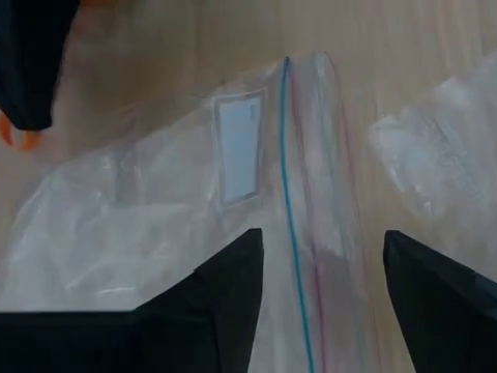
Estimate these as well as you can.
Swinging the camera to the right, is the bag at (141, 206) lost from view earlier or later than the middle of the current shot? earlier
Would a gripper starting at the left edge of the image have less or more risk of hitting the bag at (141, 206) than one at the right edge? more
